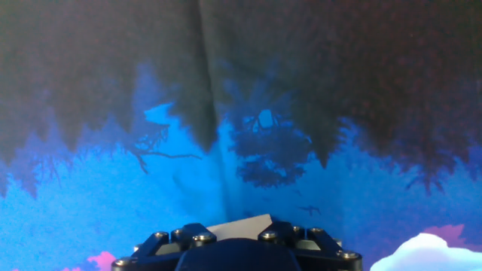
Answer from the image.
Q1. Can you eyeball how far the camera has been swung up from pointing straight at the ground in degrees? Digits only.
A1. 5

